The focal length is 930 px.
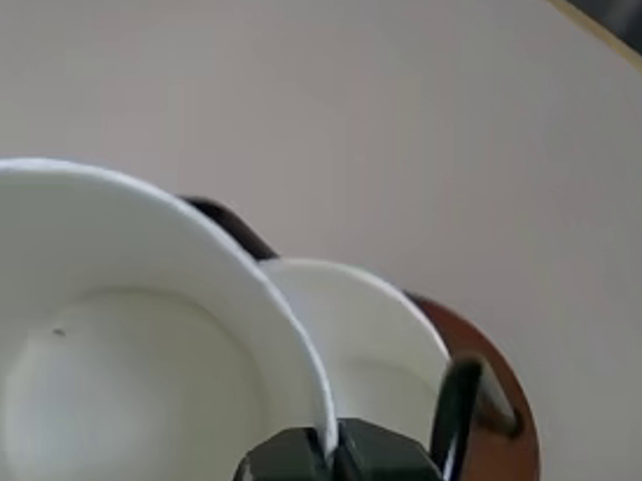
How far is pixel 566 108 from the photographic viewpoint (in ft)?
0.917

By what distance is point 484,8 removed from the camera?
0.952 feet

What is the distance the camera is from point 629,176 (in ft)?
0.891

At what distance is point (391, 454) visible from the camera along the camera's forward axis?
8.1 cm

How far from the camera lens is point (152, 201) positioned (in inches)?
4.16

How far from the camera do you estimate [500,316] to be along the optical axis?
26.5cm

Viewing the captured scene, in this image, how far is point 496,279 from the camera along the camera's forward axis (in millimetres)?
268

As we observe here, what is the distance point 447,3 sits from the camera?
29.2cm

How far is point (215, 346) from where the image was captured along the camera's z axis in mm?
149
